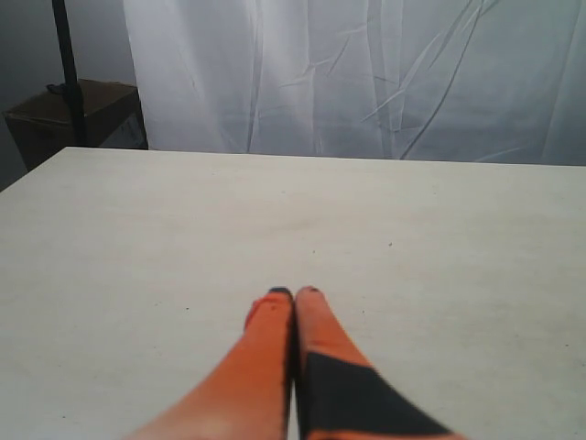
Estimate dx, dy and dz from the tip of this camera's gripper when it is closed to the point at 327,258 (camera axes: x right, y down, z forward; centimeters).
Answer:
(3.6, 3.0, 34.7)

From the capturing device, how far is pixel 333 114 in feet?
2.67

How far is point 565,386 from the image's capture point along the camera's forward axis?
0.34 m

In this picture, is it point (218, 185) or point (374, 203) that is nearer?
point (374, 203)

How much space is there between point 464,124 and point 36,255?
683 mm

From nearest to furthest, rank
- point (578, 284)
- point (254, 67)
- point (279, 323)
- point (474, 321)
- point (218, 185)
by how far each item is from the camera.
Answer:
1. point (279, 323)
2. point (474, 321)
3. point (578, 284)
4. point (218, 185)
5. point (254, 67)

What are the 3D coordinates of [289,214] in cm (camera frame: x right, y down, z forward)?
(-0.2, 1.8, 54.4)

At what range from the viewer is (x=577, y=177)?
0.64 metres

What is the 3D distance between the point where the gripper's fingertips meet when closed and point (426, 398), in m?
0.25

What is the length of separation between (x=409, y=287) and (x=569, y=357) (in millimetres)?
135

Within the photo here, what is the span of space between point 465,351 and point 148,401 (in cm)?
24.5

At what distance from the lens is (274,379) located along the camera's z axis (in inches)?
2.95

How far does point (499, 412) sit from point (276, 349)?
0.986 ft

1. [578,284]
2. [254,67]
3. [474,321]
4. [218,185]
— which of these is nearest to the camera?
[474,321]

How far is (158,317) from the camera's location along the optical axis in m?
0.39

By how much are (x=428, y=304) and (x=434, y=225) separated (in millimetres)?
138

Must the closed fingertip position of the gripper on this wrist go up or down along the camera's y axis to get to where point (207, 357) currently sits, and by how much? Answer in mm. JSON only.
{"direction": "down", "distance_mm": 92}

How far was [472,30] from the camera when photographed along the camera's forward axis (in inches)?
28.47

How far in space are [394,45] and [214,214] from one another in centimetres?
43.0

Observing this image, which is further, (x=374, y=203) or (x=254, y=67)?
(x=254, y=67)

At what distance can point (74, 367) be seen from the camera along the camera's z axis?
34.8 cm

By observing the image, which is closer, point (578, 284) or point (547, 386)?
point (547, 386)

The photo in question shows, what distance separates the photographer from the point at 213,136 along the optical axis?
0.83 m

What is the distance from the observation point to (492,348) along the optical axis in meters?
0.37

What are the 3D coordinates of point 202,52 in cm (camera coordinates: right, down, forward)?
(-15.0, -24.9, 76.8)

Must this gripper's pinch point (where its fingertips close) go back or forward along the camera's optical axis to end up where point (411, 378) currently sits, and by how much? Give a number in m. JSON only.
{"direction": "forward", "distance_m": 0.222}

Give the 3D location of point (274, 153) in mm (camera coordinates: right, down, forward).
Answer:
(-32, -87, 849)
